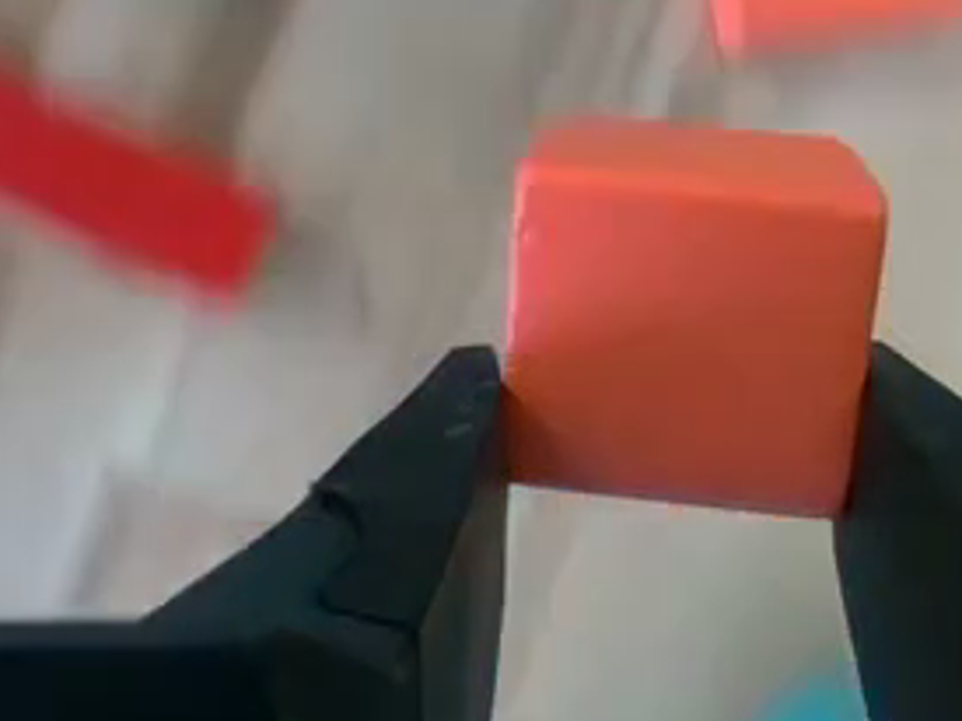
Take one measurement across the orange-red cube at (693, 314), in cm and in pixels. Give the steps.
Actual size: about 2.9 cm
Edge pixels: (511, 296), (869, 332)
Apparent size = sqrt((869 - 511)^2 + (332 - 296)^2) = 360 px
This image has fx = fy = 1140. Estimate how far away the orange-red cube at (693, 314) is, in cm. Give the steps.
Distance = focal length * actual size / apparent size = 1140 * 2.9 / 360 = 9.2 cm
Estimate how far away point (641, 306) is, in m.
0.09
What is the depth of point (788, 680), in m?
0.28
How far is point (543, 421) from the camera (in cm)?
9.4
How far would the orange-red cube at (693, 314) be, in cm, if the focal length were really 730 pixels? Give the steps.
Distance = focal length * actual size / apparent size = 730 * 2.9 / 360 = 5.9 cm
